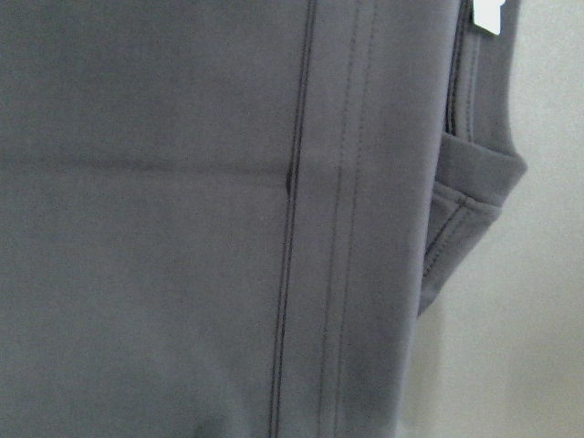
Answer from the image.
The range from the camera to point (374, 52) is 14.6 centimeters.
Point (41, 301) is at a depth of 13.8 centimeters.
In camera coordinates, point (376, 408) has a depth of 15.5 centimeters.
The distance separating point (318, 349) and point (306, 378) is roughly 1.1 centimeters.
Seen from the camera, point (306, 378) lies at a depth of 15.1 centimeters.
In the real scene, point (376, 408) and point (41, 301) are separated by 12.2 centimeters, point to point.
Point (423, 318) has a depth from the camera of 15.9 centimeters.
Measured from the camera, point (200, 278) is 14.4 centimeters away.
